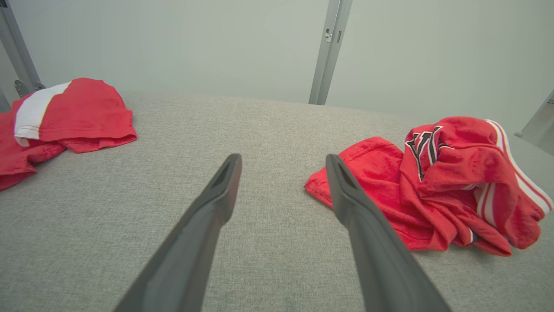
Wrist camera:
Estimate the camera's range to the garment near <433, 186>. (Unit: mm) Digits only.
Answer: 204
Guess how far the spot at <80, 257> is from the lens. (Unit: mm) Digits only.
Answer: 164
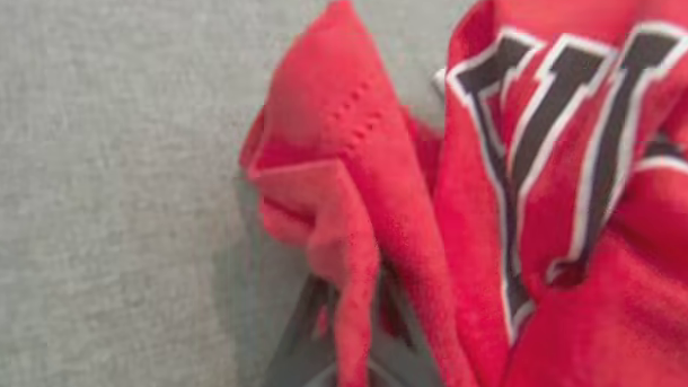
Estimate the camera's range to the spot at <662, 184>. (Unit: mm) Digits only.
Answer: 97
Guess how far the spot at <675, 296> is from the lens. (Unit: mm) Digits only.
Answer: 90
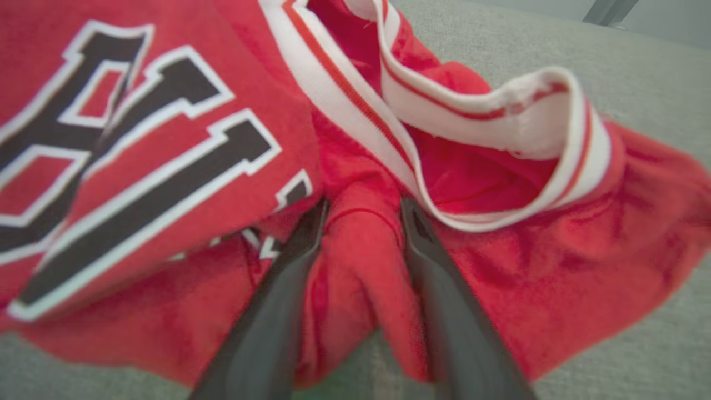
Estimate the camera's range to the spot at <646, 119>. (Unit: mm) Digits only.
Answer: 123
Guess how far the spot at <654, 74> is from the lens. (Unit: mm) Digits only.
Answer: 142
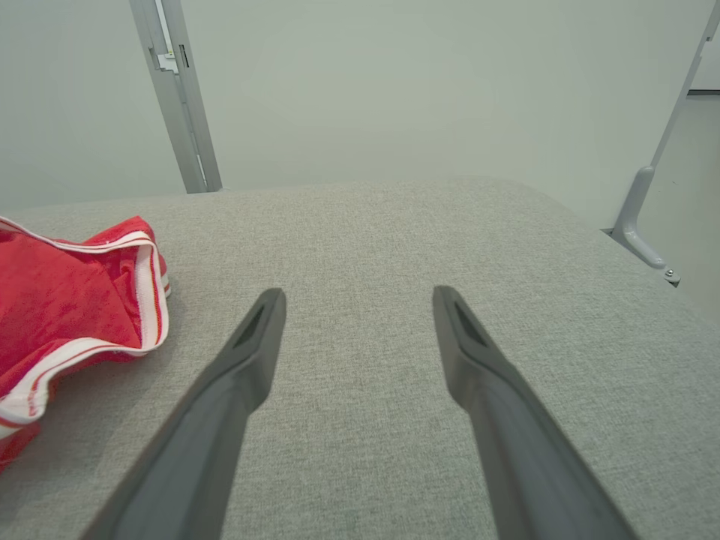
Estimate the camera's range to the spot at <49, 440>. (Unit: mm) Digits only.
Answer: 178
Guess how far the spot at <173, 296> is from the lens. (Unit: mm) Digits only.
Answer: 264
